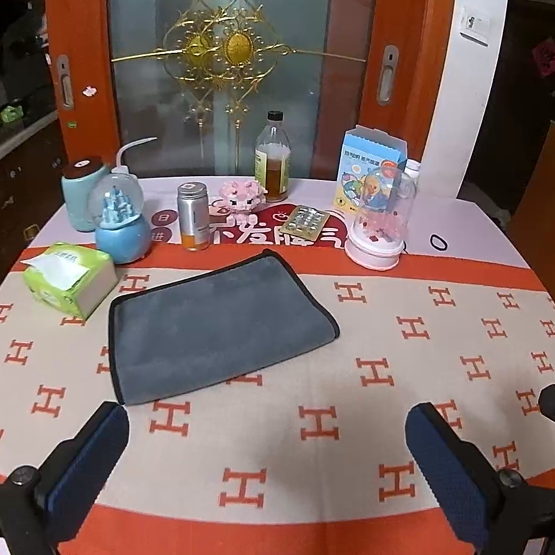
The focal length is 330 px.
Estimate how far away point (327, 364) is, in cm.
42.5
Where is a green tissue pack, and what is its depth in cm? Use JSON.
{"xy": [72, 281], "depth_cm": 41.6}
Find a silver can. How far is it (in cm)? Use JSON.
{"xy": [193, 216], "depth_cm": 52.1}
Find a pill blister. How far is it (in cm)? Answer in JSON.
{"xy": [306, 222], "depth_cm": 63.8}
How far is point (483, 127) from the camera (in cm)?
240.1
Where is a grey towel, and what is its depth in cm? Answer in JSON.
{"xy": [212, 324], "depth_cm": 44.4}
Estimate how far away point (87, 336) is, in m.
0.431
